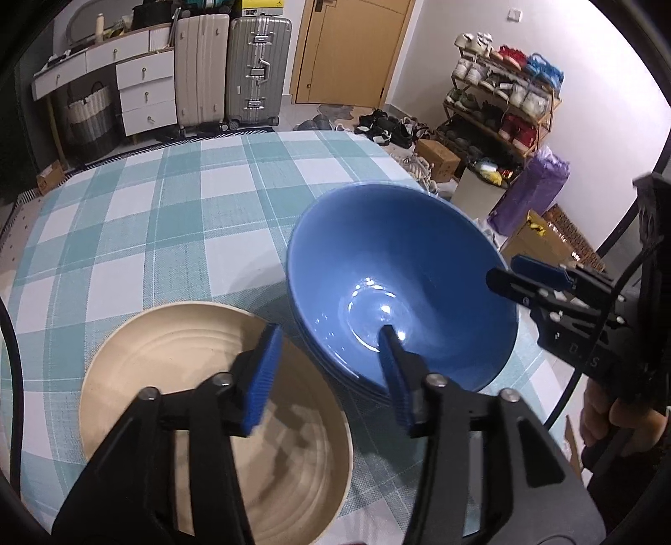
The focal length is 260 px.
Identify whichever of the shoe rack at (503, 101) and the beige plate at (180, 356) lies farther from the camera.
The shoe rack
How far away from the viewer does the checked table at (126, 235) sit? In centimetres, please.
26.9 cm
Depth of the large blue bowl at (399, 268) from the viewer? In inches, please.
9.7 in
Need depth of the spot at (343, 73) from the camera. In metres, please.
2.095 m
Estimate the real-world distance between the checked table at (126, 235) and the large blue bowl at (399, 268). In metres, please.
0.349 m
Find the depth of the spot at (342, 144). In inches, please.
20.7 in
